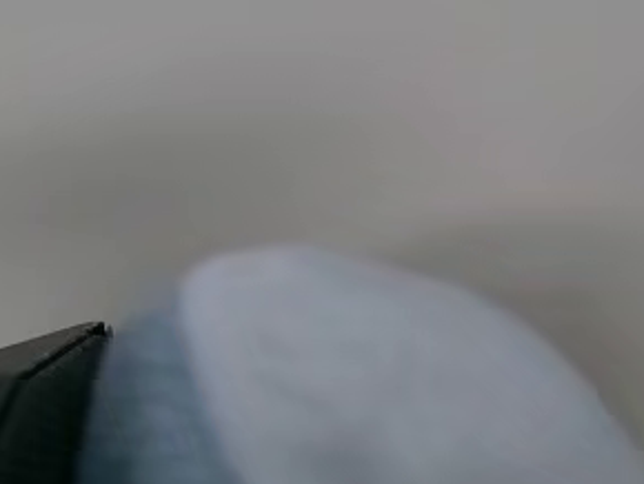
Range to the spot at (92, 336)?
Approximately 90 millimetres

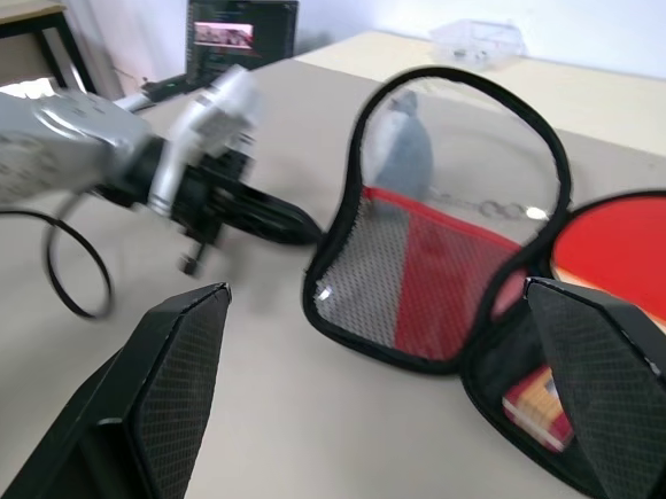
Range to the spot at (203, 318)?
Approximately 86 millimetres

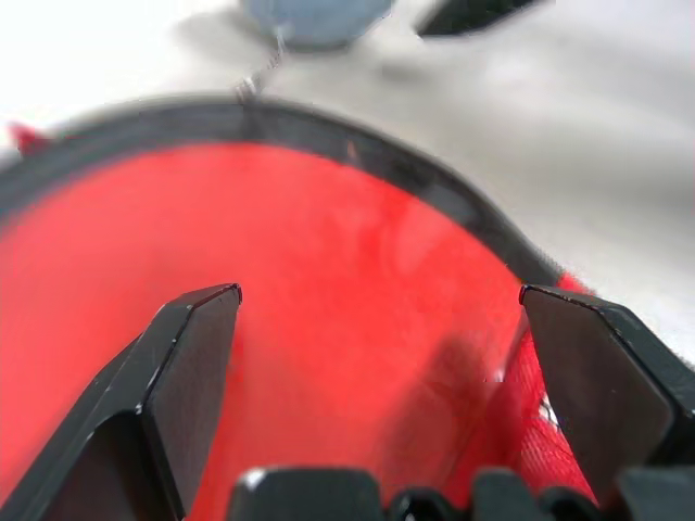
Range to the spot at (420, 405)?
Approximately 107 millimetres

